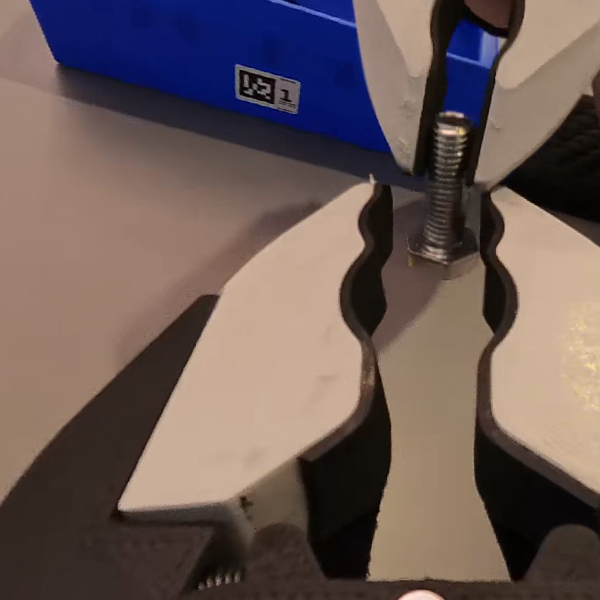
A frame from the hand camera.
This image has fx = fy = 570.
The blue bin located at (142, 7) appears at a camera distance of 32.8 cm.
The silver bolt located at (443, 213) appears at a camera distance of 11.9 cm.
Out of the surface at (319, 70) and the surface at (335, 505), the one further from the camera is the surface at (319, 70).
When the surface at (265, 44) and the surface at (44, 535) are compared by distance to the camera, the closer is the surface at (44, 535).
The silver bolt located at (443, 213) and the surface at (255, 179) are 26.4 cm apart.
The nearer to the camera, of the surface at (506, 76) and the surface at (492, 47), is the surface at (506, 76).
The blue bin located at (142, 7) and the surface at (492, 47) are 24.2 cm apart.
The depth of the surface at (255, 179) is 37.0 cm.
